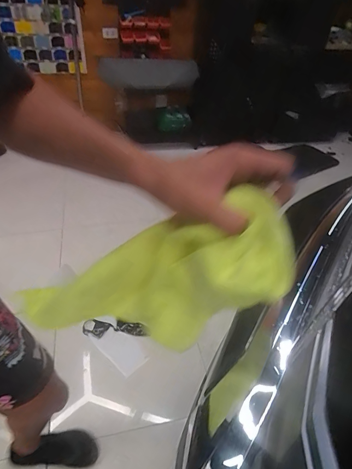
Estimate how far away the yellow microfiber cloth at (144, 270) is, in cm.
35.9
